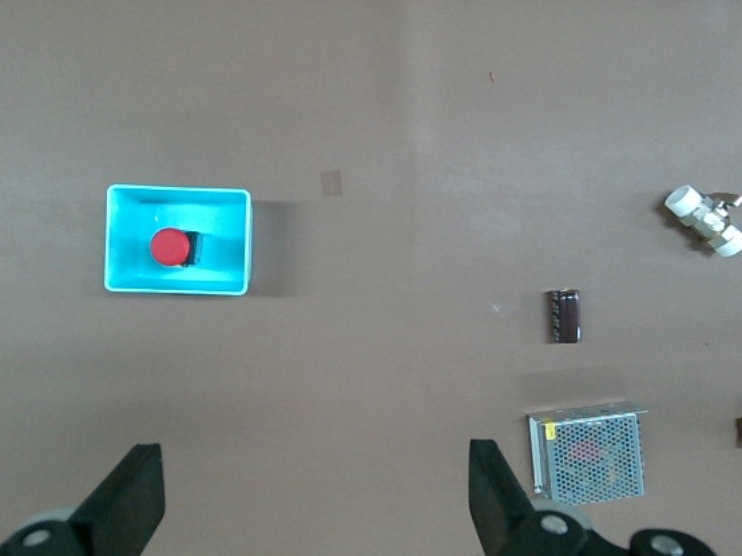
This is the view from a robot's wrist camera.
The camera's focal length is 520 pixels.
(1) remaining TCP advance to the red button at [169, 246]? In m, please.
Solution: around 0.365 m
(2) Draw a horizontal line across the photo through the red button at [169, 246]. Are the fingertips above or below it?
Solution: below
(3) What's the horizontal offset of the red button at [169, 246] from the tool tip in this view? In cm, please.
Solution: left: 17.6 cm
